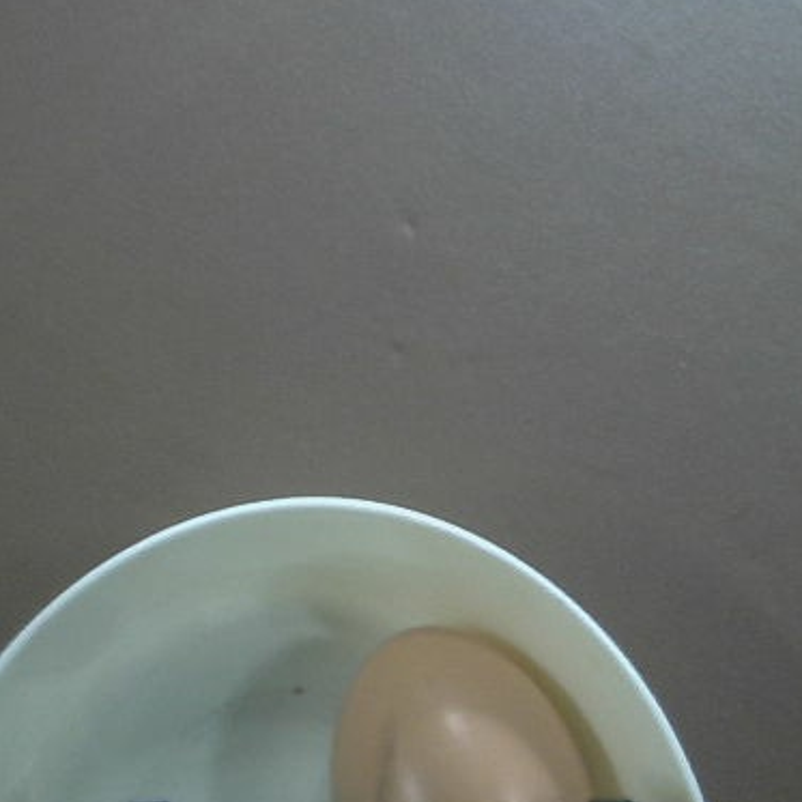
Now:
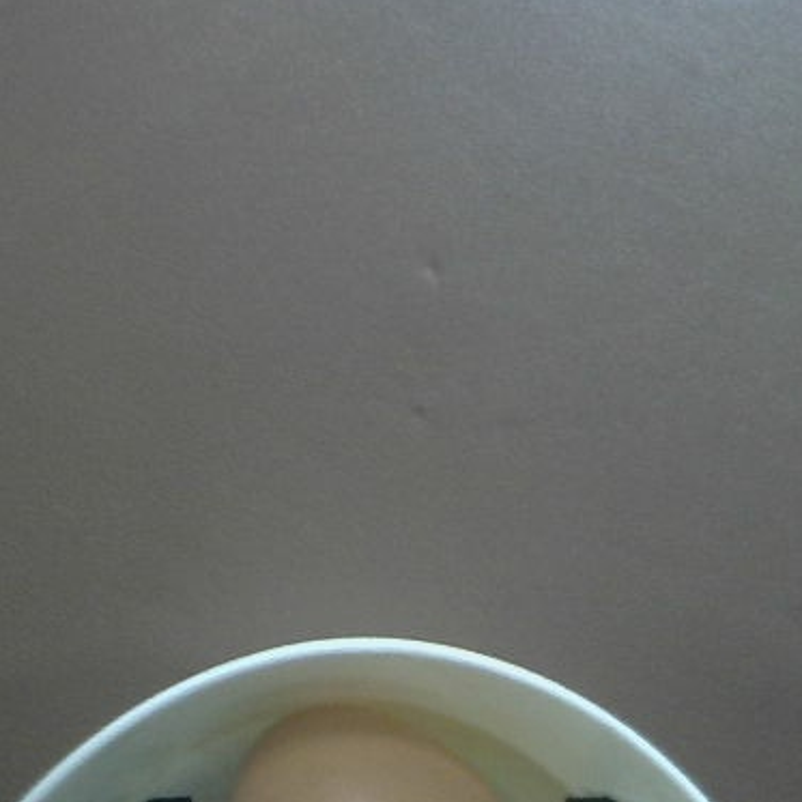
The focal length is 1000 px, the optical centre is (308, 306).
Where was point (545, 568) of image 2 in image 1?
[506, 482]
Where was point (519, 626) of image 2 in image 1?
[483, 532]
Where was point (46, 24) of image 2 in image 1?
[68, 10]
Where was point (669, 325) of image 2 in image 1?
[619, 274]
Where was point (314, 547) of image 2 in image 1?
[305, 463]
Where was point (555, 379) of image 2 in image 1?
[517, 320]
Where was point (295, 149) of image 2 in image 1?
[288, 120]
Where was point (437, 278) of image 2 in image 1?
[413, 232]
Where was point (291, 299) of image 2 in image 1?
[284, 250]
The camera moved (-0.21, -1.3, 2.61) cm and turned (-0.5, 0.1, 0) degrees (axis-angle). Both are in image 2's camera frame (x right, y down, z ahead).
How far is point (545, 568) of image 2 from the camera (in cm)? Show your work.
Same point in image 1: (506, 482)
Lens distortion: small
Corrected for the turn = (506, 482) rotated by (0.5, -0.1, 0) degrees = (504, 473)
Disparity in y = 473 - 568 = -95 px
Pixels from centre = 473 - 306 = 167 px
Depth = (focal length · move down - pixels from centre · move ahead) / disparity = (1000 · (-1.3) - 167 · 2.61) / (-95) = (-1300 - 435.87) / (-95) = -1735.87 / (-95) = 18.3 cm
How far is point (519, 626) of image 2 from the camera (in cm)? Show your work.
Same point in image 1: (483, 532)
Lens distortion: small
Corrected for the turn = (483, 532) rotated by (0.5, -0.1, 0) degrees = (481, 523)
Disparity in y = 523 - 626 = -103 px
Pixels from centre = 523 - 306 = 217 px
Depth = (focal length · move down - pixels from centre · move ahead) / disparity = (1000 · (-1.3) - 217 · 2.61) / (-103) = (-1300 - 566.37) / (-103) = -1866.37 / (-103) = 18.1 cm
